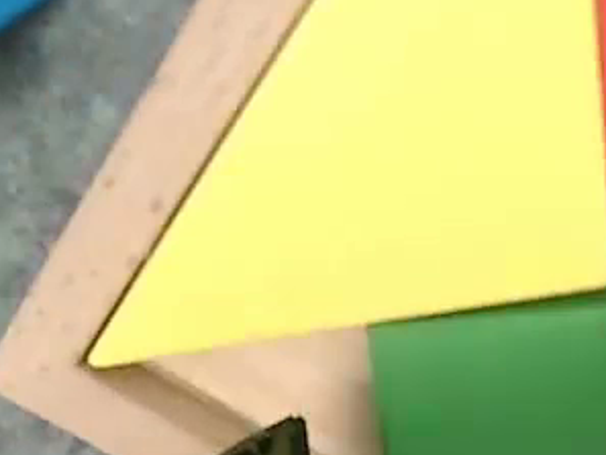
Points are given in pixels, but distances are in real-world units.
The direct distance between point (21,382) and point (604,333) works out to 8.8cm.
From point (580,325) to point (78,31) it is 8.2cm.
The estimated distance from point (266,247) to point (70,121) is 3.4cm.
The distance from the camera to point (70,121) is 13.8cm.
